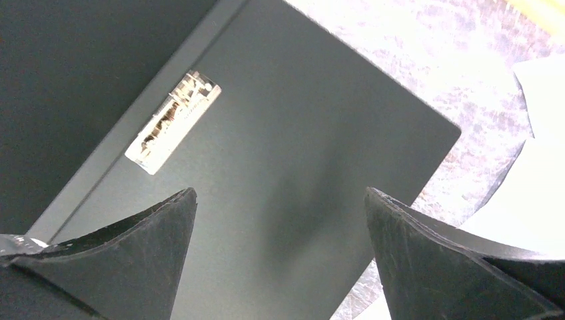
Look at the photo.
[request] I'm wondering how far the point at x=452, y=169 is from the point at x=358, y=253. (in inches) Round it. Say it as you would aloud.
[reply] Four inches
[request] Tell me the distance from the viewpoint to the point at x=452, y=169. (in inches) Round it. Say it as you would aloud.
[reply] Ten inches
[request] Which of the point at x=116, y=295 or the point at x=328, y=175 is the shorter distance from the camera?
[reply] The point at x=116, y=295
